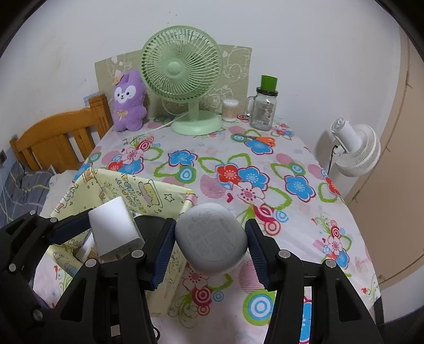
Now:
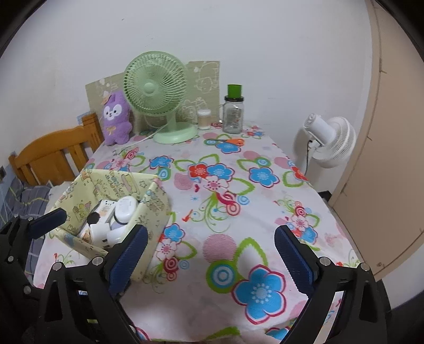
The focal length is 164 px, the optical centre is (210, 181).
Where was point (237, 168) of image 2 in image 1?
[272, 174]
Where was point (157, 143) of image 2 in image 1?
[176, 133]
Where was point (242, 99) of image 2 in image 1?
[276, 94]
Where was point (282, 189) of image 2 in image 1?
[318, 204]
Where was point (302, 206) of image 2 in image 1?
[337, 226]
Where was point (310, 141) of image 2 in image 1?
[336, 147]
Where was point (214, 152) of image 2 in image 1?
[244, 150]
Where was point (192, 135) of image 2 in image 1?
[217, 127]
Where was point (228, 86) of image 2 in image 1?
[262, 77]
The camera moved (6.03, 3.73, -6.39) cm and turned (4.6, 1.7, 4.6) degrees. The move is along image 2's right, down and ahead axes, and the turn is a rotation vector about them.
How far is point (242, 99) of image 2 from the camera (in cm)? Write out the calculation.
Match in image 1: (276, 94)
Lens distortion: too large to triangulate
Depth ~ 52.4 cm
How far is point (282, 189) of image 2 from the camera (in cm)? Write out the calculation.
Match in image 1: (318, 204)
Lens distortion: too large to triangulate
Depth ~ 36.5 cm
